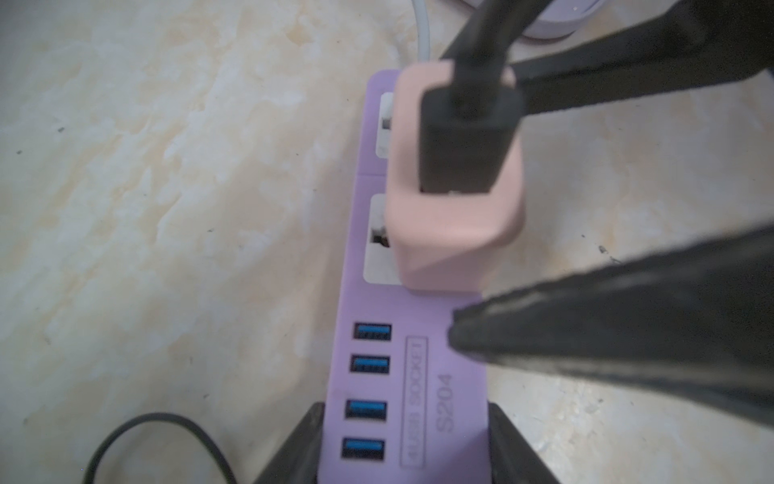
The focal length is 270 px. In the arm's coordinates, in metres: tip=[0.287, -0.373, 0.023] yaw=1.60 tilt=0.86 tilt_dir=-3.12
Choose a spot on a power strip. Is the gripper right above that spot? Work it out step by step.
Power strip: at (418, 377)
Spot straight below the gripper: (390, 400)
Offset right in the image: about 0.007 m
Offset up in the image: about 0.007 m
Image right, in the arm's axes = (cos(yaw), sin(yaw)) = (cos(1.60), sin(1.60)) = (-0.029, 1.000)
Image up, in the arm's axes = (-sin(yaw), cos(yaw)) = (-1.000, -0.029)
Move = offset right * image right + offset up * image up = 0.007 * (-0.029, 1.000) + 0.007 * (-1.000, -0.029) = (-0.007, 0.007) m
Goal = tip + move = (0.287, -0.373) + (-0.007, 0.007) = (0.280, -0.366) m
Length of the move = sqrt((-0.007)^2 + 0.007^2) = 0.010 m
Lined up (within 0.02 m)? 0.010 < 0.02, so yes
